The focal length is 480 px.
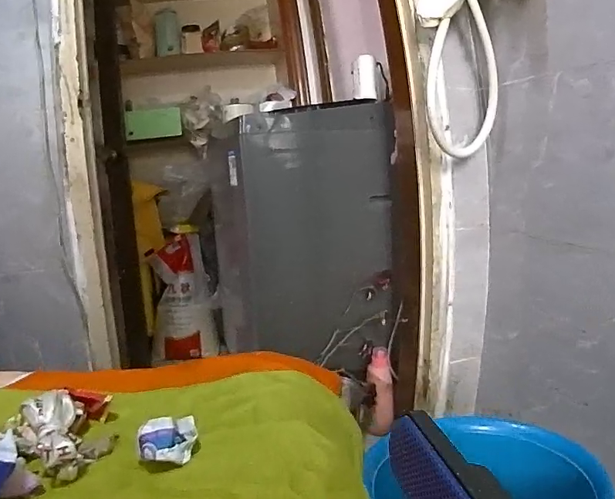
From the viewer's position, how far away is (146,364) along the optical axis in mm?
1654

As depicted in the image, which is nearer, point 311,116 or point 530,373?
point 530,373

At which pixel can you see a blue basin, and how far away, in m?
(537, 478), 0.453 m

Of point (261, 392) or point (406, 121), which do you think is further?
point (406, 121)

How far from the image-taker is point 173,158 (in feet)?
6.191

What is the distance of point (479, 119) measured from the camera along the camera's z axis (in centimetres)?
95.2

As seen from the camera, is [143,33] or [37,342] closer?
[37,342]

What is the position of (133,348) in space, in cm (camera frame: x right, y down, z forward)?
(-62.5, 36.0, 161.1)

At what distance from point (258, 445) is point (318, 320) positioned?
1.011 meters

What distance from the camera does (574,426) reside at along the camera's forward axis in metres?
0.730

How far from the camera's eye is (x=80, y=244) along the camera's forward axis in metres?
0.785

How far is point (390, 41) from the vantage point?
1005 mm

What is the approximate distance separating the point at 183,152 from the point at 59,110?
3.886 feet

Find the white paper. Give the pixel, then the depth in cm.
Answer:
(167,439), 29.5 cm

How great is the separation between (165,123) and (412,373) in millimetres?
1385

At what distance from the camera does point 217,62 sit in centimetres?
204.1

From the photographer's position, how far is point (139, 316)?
1.626 m

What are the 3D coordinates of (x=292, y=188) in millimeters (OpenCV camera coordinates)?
(-39, -161, 1257)

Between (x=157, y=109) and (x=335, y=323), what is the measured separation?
1.169m

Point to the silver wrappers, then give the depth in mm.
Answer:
(56, 436), 287 mm
